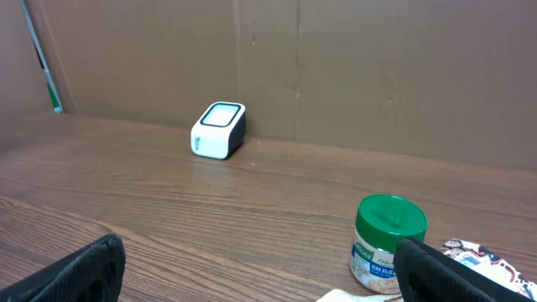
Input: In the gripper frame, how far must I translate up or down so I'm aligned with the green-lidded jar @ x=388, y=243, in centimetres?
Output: In the end effector's frame, the vertical correction needed to align with the green-lidded jar @ x=388, y=243 is 11.0 cm down.
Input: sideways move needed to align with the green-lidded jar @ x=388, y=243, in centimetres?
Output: The lateral shift required before the jaws line up with the green-lidded jar @ x=388, y=243 is 11.1 cm to the right.
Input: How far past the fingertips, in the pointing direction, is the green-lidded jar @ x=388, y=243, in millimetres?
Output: Counting only the direction the gripper points, the green-lidded jar @ x=388, y=243 is ahead of the jaw tips by 119 mm.
